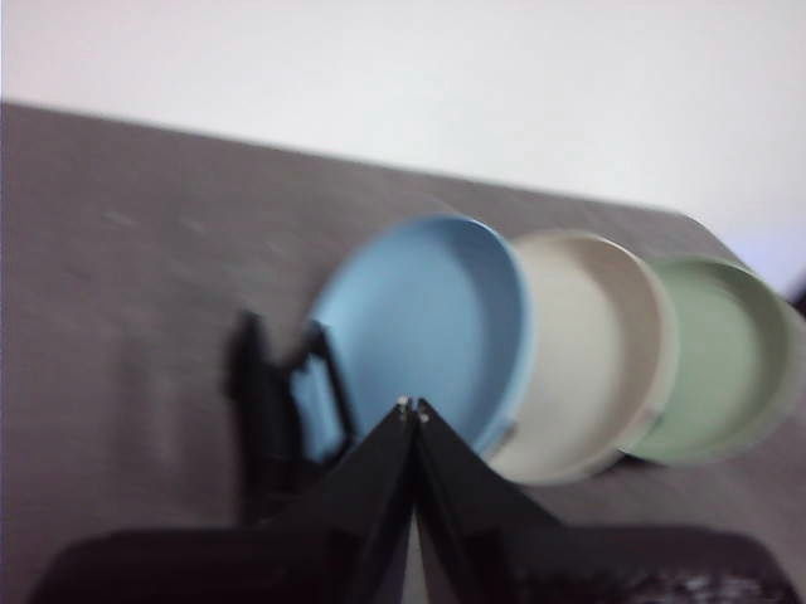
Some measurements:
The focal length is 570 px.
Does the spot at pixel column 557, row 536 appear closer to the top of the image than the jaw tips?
No.
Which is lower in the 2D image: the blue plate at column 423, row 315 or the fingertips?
The fingertips.
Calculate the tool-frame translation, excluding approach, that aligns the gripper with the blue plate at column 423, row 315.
Right by 0.8 cm and down by 8.0 cm.
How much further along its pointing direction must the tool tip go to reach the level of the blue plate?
26.7 cm.
